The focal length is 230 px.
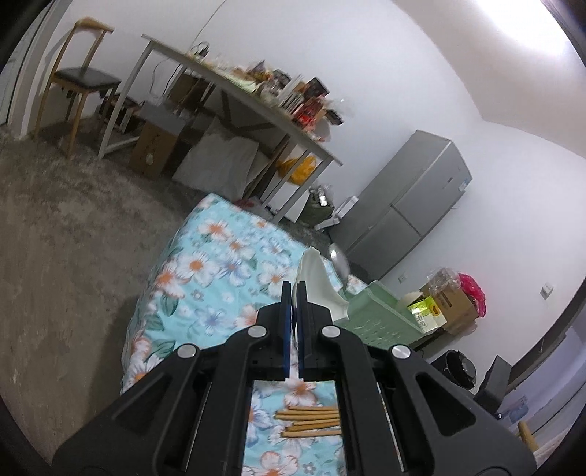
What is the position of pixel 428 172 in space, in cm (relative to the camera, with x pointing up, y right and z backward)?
(56.3, 122.7, -175.2)

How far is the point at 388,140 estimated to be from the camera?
2.195 meters

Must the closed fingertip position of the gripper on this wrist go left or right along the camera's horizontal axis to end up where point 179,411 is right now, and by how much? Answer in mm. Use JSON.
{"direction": "left", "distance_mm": 31}

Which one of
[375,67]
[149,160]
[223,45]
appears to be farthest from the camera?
[375,67]

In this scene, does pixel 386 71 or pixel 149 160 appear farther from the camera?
pixel 386 71

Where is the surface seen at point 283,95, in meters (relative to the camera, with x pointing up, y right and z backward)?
(0.852, -0.066, -1.208)

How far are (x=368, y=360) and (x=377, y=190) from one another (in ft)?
7.822

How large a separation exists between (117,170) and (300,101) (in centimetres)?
117.5

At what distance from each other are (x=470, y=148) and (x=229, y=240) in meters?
3.137

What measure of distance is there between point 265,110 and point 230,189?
0.770 metres

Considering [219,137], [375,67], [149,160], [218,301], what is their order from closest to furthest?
[218,301] → [149,160] → [219,137] → [375,67]

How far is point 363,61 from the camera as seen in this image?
5.746 feet

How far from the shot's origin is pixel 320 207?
2.158 m

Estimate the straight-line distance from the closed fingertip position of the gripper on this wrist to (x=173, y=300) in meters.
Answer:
0.181

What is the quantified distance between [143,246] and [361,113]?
2.249m

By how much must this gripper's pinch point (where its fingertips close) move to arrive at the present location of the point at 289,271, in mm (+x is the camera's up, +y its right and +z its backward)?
(-37, -8, -293)

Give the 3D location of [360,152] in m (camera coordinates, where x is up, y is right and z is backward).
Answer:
(0.883, 0.717, -2.261)

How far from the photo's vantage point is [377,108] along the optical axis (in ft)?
6.629

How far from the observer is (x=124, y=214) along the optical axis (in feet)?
2.681

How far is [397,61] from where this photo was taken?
1732 mm

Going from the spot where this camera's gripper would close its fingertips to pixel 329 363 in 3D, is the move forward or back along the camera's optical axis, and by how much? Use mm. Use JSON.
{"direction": "back", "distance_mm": 64}

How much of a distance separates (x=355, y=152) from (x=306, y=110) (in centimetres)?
113.4

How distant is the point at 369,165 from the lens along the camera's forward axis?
2336mm

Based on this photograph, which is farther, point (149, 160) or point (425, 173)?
point (425, 173)

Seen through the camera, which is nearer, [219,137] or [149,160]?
[149,160]

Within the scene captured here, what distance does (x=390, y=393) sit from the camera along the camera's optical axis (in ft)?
0.182

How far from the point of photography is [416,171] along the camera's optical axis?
73.22 inches
